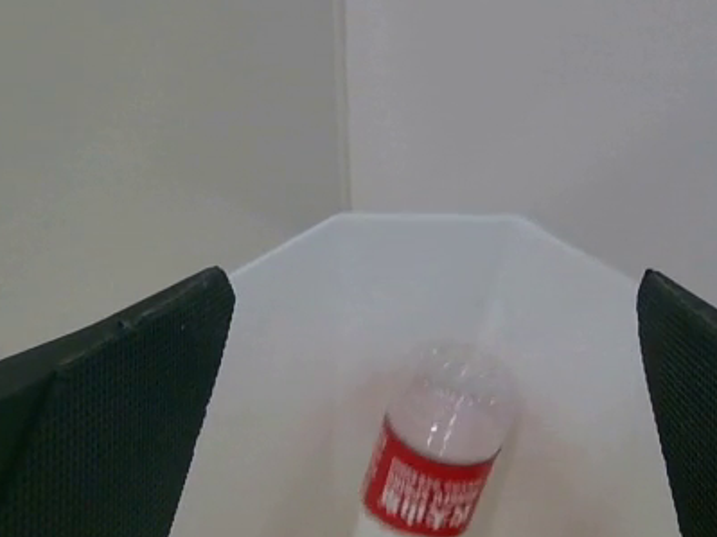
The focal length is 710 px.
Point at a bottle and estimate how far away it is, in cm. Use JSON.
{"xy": [451, 417], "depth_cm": 36.5}
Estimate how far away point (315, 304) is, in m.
0.343
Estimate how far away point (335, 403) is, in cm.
38.8
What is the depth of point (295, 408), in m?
0.362
